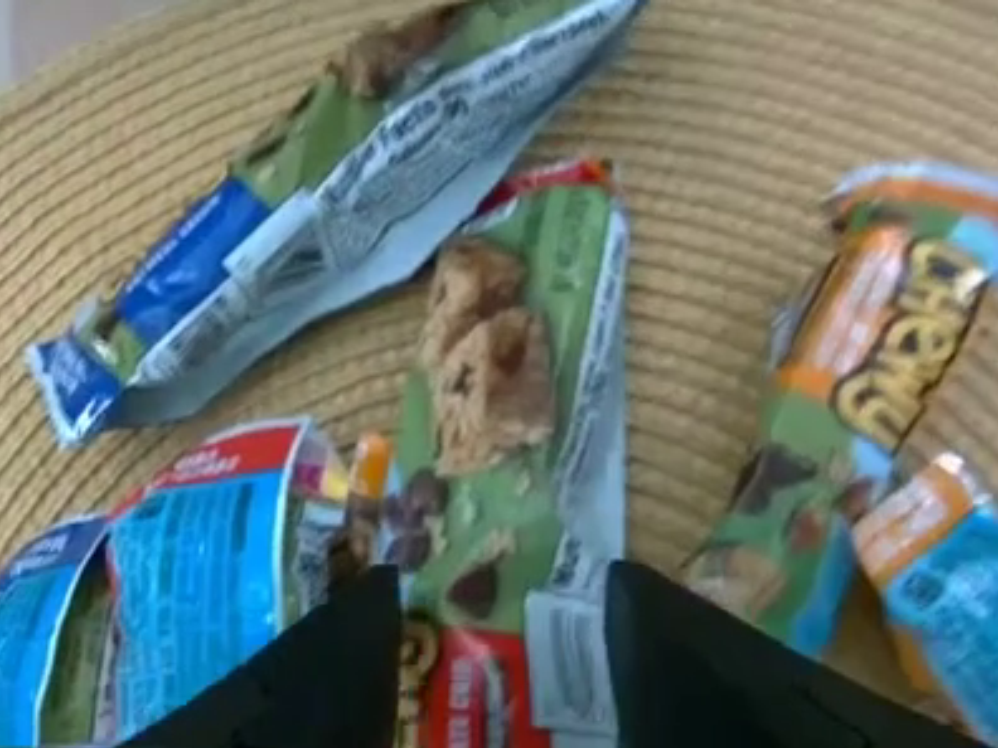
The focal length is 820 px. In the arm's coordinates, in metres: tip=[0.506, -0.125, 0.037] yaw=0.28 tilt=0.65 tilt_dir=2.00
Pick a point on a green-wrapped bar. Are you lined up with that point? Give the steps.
Green-wrapped bar: at (505, 479)
Spot straight below the gripper: (511, 609)
Error right in the picture ~ -0.001 m
Error up in the picture ~ 0.020 m
Picture right, in the arm's axes = (cos(yaw), sin(yaw)) = (cos(0.28), sin(0.28)) = (0.961, 0.276)
Picture up, in the arm's axes = (-sin(yaw), cos(yaw)) = (-0.276, 0.961)
Move = error right * picture right + error up * picture up = -0.001 * (0.961, 0.276) + 0.020 * (-0.276, 0.961) = (-0.006, 0.019) m
Goal = tip + move = (0.506, -0.125) + (-0.006, 0.019) = (0.500, -0.106) m
Distance to move = sqrt((-0.006)**2 + 0.019**2) = 0.01992 m
Lined up (within 0.02 m)? 0.01992 < 0.02, so yes
